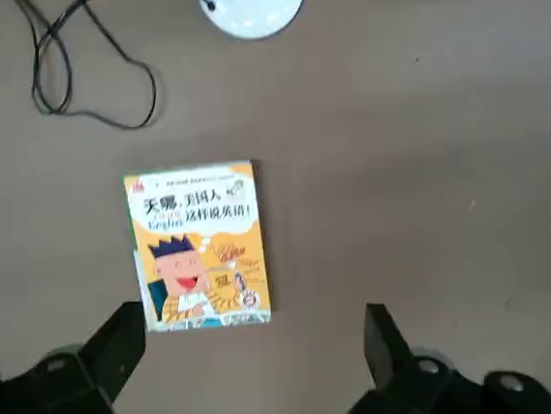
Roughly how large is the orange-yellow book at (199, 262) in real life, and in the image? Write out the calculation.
True size ≈ 23.7 cm
Endpoints: (187, 168), (207, 326)
Size in the image = √((207 - 187)² + (326 - 168)²) = 159 px
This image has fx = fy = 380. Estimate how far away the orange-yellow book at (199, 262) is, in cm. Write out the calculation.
Depth = focal length · true size / size in the image = 380 · 23.7 / 159 = 56.6 cm
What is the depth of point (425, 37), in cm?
50.6
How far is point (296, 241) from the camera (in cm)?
56.0
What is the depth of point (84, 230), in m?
0.554
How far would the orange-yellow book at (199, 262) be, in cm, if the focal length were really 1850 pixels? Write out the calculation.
Depth = focal length · true size / size in the image = 1850 · 23.7 / 159 = 275.8 cm
